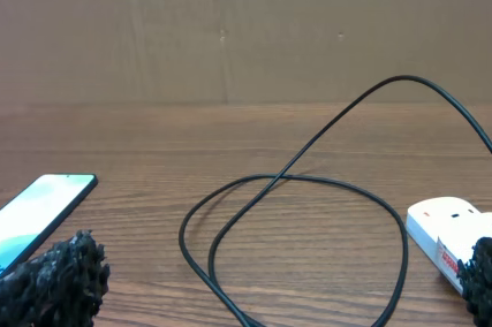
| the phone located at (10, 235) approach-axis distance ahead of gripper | 207 mm |
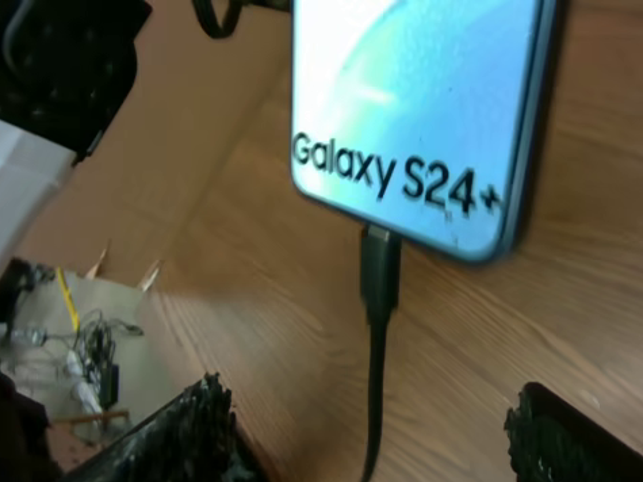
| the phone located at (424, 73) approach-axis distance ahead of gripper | 18 mm |
